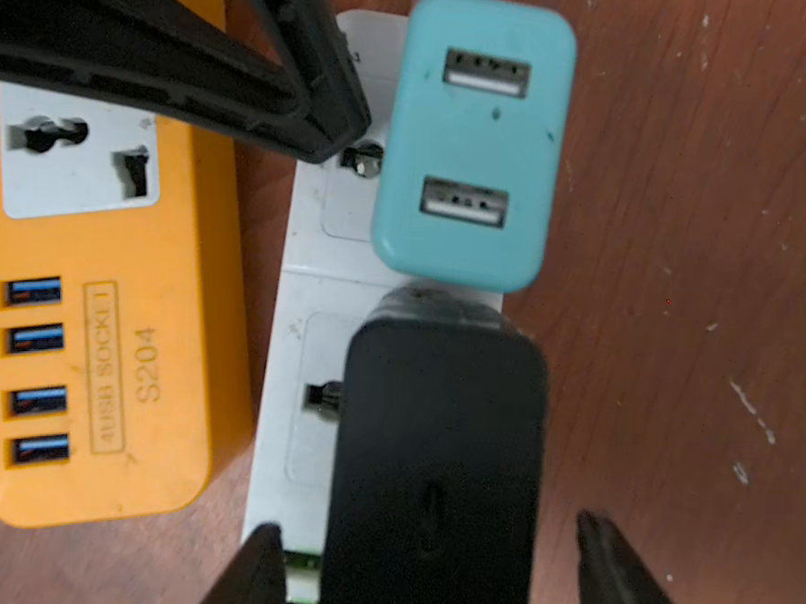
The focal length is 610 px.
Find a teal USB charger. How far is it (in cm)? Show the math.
Location: (489, 61)
Endpoints: (390, 126), (560, 156)
Size in the image = √((560 − 390)² + (156 − 126)²) = 173 px
Real size ≈ 2.6 cm
Distance from the camera = focal length × real size / size in the image = 610 × 2.6 / 173 = 9.2 cm
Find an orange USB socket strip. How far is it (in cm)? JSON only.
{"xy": [108, 269], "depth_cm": 13.1}
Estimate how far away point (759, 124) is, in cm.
16.8
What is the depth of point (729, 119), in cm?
16.8
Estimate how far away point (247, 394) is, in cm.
15.6
